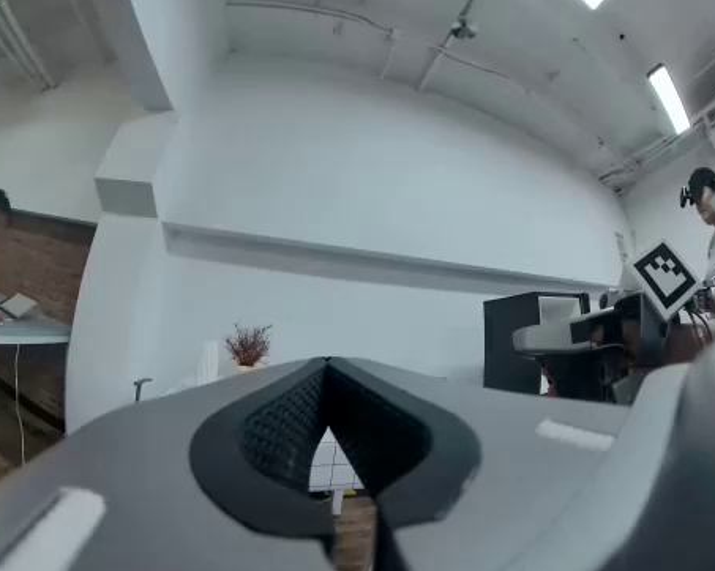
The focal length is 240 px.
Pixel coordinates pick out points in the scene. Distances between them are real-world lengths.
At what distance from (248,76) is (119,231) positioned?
148.0cm

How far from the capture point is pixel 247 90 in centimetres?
125.8

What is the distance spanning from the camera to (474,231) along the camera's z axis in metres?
1.582

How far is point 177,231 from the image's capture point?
115.6 centimetres

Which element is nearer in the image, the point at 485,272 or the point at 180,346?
the point at 180,346

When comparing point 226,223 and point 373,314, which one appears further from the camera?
point 373,314

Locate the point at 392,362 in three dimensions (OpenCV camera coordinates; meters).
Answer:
(0.209, 0.459, 1.426)

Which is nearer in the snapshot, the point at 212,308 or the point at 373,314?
the point at 212,308

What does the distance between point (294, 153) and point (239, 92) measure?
73.8cm

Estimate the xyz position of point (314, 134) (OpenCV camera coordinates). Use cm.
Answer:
(-26.7, -99.0, 134.9)

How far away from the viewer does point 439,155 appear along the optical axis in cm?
163.2

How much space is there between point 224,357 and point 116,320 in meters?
0.601

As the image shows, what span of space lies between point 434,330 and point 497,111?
2.347 meters

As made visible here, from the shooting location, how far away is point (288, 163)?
126.3 cm

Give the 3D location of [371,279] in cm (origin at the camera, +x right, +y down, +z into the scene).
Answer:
(8.7, -3.3, 146.4)

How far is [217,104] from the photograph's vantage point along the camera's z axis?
46.28 inches

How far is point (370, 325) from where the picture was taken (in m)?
1.421

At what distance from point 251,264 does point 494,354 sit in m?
1.398

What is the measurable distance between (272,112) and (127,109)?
45.43 inches

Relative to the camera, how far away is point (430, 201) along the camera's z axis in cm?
151.4

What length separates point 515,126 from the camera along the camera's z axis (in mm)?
2102
